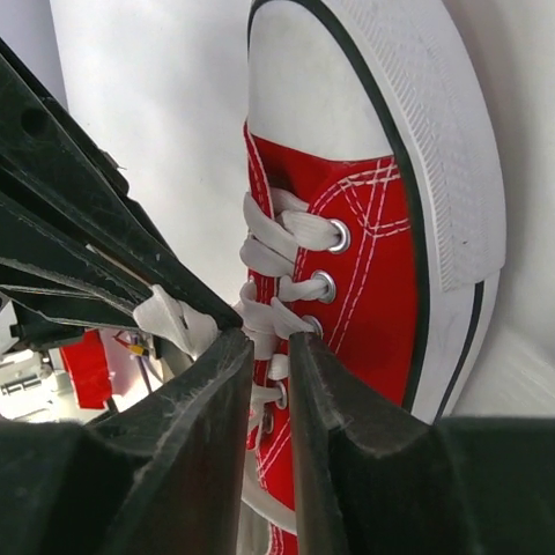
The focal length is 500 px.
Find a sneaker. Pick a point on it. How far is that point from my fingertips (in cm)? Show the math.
Where the fingertips would meet: pixel (268, 336), depth ≈ 14.9 cm
Sneaker: pixel (374, 249), depth ≈ 13.5 cm
Ahead = object depth - fingertip depth = 13.5 - 14.9 = -1.4 cm
Right of the fingertips ≈ 2.9 cm
Down from the fingertips ≈ -2.5 cm
Straight-line distance = √(ahead² + right² + down²) = √((-1.4)² + 2.9² + (-2.5)²) = 4.1 cm
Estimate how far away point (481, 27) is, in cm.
13.2
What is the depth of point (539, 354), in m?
0.143
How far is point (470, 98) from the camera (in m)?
0.123
